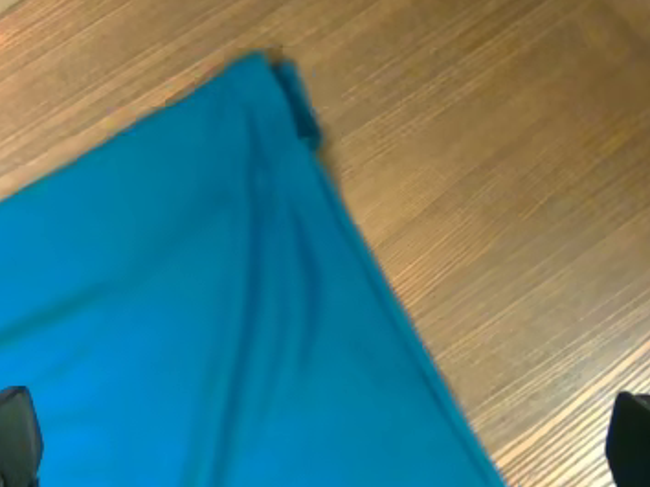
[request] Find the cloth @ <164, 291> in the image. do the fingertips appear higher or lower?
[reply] Lower.
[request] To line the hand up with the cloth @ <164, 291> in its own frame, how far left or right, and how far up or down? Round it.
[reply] 13 cm left, then 17 cm down.
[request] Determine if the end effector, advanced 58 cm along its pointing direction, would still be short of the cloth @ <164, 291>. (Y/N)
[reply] N
